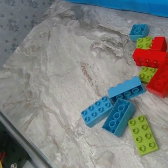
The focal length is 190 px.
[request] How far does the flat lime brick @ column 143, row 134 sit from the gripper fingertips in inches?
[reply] ~9.5 in
